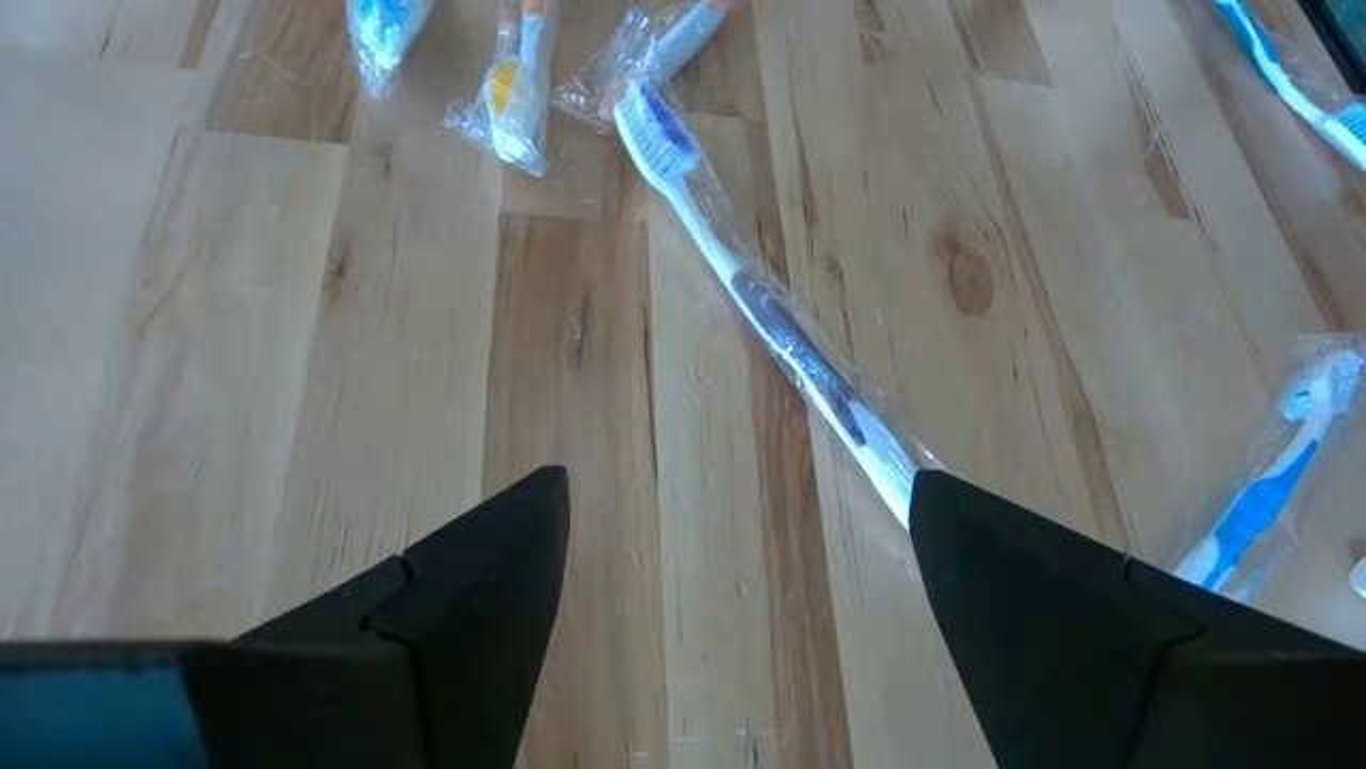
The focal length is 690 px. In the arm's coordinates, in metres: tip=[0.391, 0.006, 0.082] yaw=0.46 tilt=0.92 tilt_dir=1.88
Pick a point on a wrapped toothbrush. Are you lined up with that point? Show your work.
Wrapped toothbrush: at (780, 351)
Spot straight below the gripper: (676, 616)
Offset right in the image ≈ 0.026 m
Offset up in the image ≈ 0.070 m
Image right, in the arm's axes = (cos(yaw), sin(yaw)) = (cos(0.46), sin(0.46)) = (0.896, 0.444)
Image up, in the arm's axes = (-sin(yaw), cos(yaw)) = (-0.444, 0.896)
Move = offset right × image right + offset up × image up = 0.026 × (0.896, 0.444) + 0.070 × (-0.444, 0.896) = (-0.008, 0.074) m
Goal = tip + move = (0.391, 0.006) + (-0.008, 0.074) = (0.383, 0.080) m
Distance to move = √((-0.008)² + 0.074²) = 0.074 m
Lined up (within 0.02 m)? 0.074 ≥ 0.02, so no
